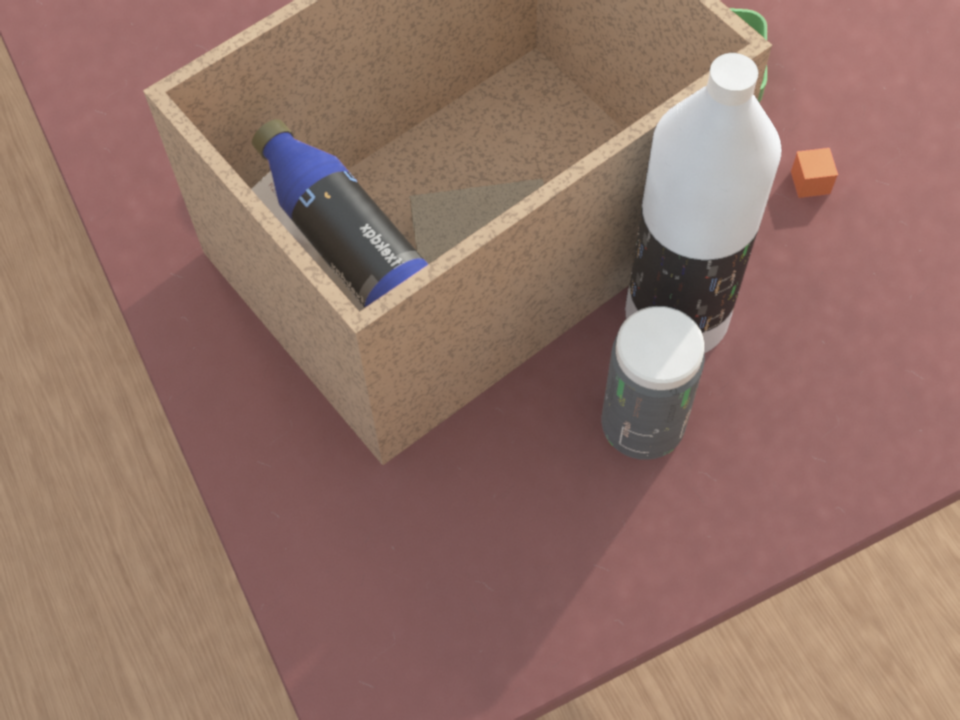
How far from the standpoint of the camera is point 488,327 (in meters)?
1.009

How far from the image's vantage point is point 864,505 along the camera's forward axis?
104.6 cm

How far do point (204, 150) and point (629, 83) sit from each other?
0.399 meters

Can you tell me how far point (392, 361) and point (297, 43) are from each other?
10.67 inches

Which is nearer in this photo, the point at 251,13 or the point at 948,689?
the point at 251,13

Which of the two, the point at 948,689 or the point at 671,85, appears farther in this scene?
the point at 948,689

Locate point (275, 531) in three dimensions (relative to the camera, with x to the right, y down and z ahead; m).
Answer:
(-0.160, 0.134, 1.043)

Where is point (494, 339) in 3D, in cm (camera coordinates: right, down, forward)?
(1.1, -1.6, 103.3)

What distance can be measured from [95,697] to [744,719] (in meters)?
0.900

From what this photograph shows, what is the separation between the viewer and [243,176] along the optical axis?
110.3 cm

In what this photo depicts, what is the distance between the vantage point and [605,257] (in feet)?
3.485

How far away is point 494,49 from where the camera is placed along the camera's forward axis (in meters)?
1.215

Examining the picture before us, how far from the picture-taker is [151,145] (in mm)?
1218

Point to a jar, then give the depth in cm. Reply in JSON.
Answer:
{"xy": [652, 382], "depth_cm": 94.7}

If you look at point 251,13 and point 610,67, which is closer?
point 610,67

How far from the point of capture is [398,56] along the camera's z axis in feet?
3.691

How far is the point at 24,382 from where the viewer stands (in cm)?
209.0

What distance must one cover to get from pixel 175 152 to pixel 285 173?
0.086m
